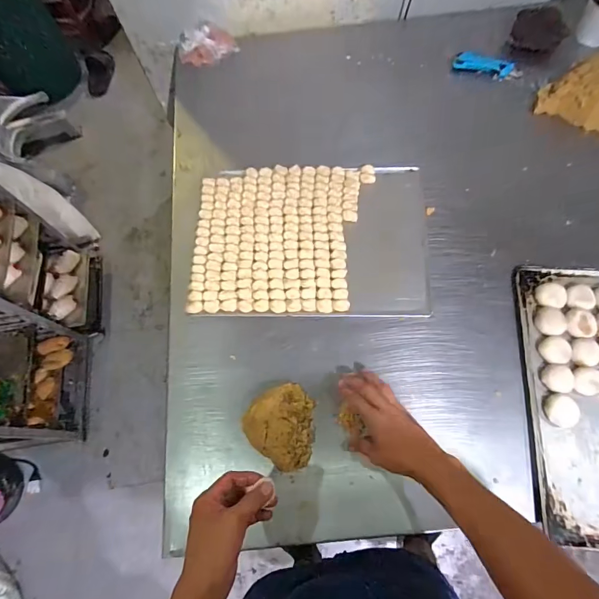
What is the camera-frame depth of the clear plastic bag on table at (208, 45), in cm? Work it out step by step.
Edge pixels: (178, 46), (238, 46)
Actual size across the view ≈ 14.5 cm
Apparent size = 238 - 178 = 60 px
Focal length ≈ 380 px
Depth = focal length * actual size / apparent size = 380 * 14.5 / 60 = 91.8 cm
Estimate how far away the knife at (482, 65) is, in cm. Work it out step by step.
Edge pixels: (451, 61), (521, 73)
Actual size across the view ≈ 16.3 cm
Apparent size = sqrt((521 - 451)^2 + (73 - 61)^2) = 71 px
Depth = focal length * actual size / apparent size = 380 * 16.3 / 71 = 87.2 cm
